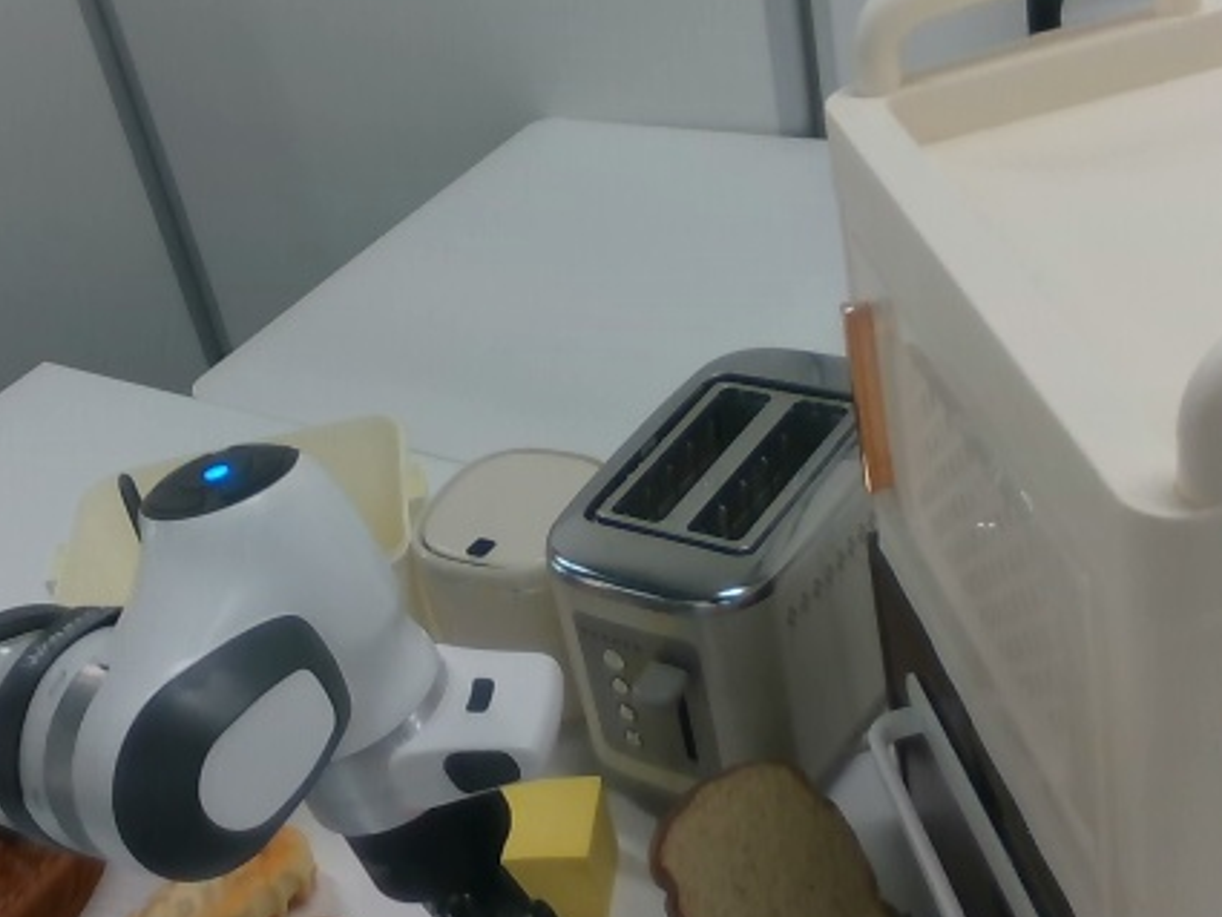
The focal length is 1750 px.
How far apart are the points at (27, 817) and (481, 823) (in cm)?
20.7
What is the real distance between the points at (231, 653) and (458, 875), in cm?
18.5
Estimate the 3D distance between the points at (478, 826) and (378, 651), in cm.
11.3
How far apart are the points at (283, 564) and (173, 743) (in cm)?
8.6
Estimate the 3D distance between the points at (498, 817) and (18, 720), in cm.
23.2
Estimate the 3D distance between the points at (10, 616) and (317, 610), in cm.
15.0
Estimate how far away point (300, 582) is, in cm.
71.0
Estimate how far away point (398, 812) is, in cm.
76.9
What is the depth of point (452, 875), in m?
0.799
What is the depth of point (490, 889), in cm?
81.1
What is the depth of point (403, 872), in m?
0.797
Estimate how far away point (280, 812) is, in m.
0.689
